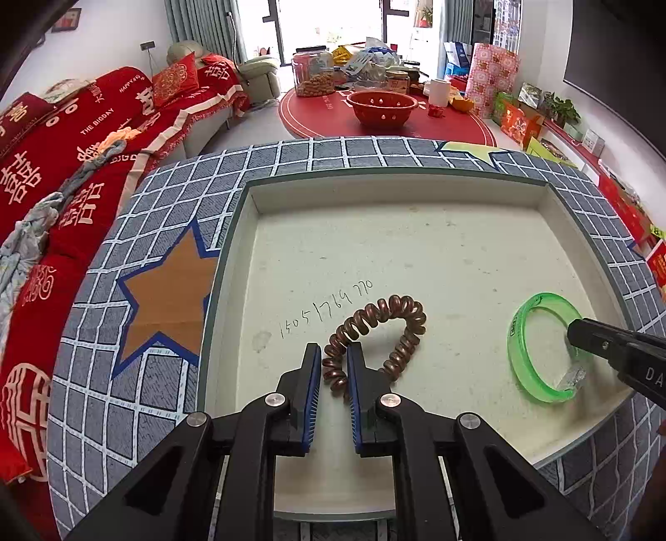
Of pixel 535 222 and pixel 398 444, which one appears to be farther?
pixel 535 222

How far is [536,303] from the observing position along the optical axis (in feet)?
0.43

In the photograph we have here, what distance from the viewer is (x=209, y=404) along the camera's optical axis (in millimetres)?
101

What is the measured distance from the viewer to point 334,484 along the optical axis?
3.91 inches

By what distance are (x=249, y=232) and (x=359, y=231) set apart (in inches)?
3.25

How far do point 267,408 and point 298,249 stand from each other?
0.13m

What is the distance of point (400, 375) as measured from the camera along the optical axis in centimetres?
12.9

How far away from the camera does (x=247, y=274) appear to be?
17.3 cm

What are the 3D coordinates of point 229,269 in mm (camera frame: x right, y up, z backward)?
(-65, 10, -146)

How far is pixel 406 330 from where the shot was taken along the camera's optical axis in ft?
0.44

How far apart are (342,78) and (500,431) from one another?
112.6 centimetres

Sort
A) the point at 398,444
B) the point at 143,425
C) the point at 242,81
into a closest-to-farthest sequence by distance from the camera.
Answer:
the point at 398,444 → the point at 143,425 → the point at 242,81

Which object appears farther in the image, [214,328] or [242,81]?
[242,81]

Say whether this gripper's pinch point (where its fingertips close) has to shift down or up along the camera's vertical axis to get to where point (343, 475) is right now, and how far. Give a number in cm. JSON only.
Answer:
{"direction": "down", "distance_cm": 6.0}

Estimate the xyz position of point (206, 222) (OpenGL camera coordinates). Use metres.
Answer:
(-0.120, 0.058, -0.212)

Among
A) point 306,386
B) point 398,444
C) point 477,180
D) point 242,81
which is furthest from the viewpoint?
point 242,81

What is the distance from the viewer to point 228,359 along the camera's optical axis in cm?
12.9

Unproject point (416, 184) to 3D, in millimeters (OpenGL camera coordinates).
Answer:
(65, 81, -189)

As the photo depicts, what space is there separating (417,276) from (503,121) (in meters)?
2.38

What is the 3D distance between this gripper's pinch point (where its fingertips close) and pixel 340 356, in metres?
0.004

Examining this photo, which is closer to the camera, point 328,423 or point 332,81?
point 328,423

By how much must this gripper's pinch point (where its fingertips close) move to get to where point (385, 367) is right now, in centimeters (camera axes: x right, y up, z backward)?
(2.6, -0.8, 0.4)

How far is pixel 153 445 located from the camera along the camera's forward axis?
0.354 feet

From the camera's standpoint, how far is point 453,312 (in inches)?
5.79

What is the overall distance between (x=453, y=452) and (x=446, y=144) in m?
0.33

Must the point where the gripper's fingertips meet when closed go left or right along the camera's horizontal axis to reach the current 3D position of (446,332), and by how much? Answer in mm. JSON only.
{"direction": "right", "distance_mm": 66}

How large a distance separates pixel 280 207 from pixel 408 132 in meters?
0.51
